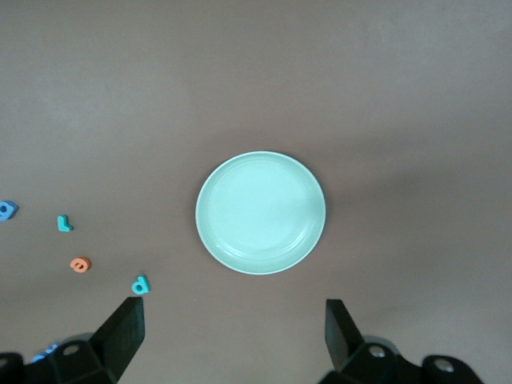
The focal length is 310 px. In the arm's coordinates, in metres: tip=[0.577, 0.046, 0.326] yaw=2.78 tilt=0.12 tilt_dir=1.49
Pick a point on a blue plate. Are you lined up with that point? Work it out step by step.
Blue plate: pixel (260, 208)
Spot straight below the gripper: (241, 184)
Offset right in the image ≈ 0.029 m
Offset up in the image ≈ -0.039 m
Image right, in the arm's axes = (cos(yaw), sin(yaw)) = (cos(2.78), sin(2.78)) = (-0.935, 0.354)
Image up, in the arm's axes = (-sin(yaw), cos(yaw)) = (-0.354, -0.935)
Move = offset right × image right + offset up × image up = 0.029 × (-0.935, 0.354) + (-0.039) × (-0.354, -0.935) = (-0.013, 0.047) m
Goal = tip + move = (0.577, 0.046) + (-0.013, 0.047) = (0.564, 0.093) m
Distance to move = √((-0.013)² + 0.047²) = 0.049 m
Lined up (within 0.02 m)? 0.049 ≥ 0.02, so no
